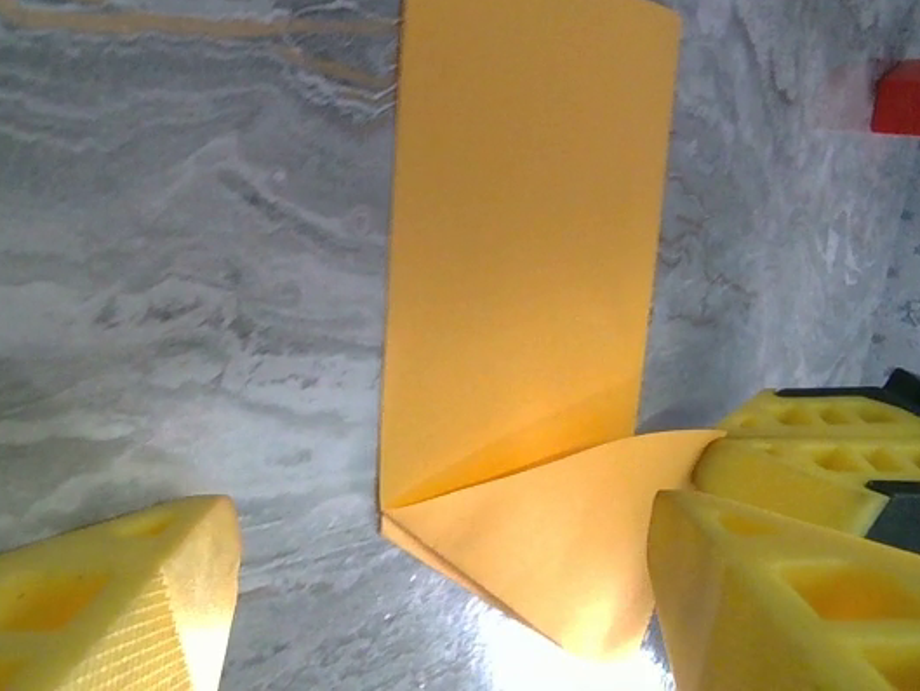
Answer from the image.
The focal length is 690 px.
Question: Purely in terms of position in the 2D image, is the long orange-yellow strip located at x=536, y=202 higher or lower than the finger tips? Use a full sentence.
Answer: The long orange-yellow strip located at x=536, y=202 is higher in the 2D image.

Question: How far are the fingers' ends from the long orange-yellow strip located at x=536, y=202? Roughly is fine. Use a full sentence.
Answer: The long orange-yellow strip located at x=536, y=202 is located 7 cm from the end effector's fingertips.

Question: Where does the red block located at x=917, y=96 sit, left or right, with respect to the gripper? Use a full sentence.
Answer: To line up with the red block located at x=917, y=96, the gripper must shift right.

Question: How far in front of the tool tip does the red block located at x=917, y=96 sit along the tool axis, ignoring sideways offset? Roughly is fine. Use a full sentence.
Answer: Projected onto the approach axis, the distance from the fingertips to the red block located at x=917, y=96 comes to 30 cm.

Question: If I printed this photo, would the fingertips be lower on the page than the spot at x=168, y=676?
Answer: No.

